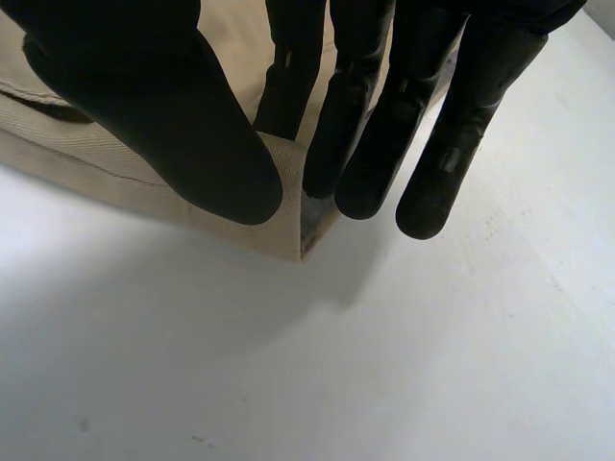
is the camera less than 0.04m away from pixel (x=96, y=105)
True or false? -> false
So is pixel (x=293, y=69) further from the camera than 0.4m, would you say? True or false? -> false
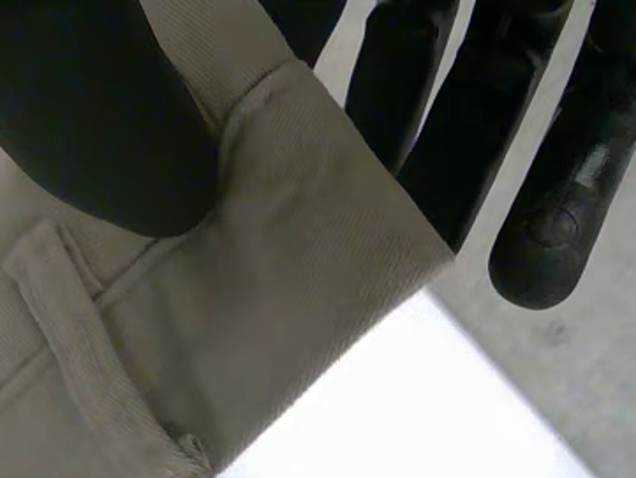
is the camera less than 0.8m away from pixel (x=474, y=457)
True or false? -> true
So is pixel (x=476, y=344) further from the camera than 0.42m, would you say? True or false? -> true
